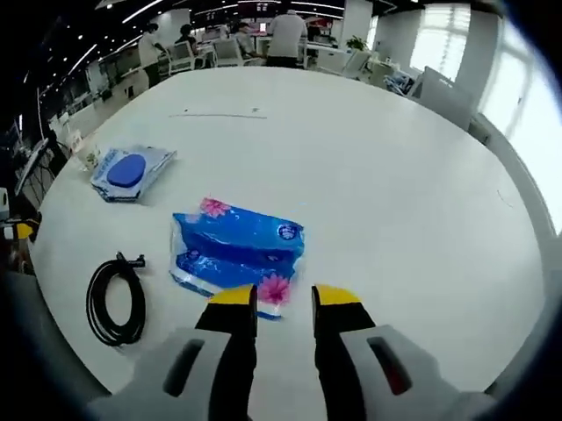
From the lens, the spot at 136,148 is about 10.8 inches away.
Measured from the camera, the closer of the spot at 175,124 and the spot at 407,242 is the spot at 407,242.
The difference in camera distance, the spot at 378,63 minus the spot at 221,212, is 62.8 inches.
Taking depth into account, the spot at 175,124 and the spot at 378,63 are 112.5 inches apart.
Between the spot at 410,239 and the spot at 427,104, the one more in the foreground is the spot at 410,239.
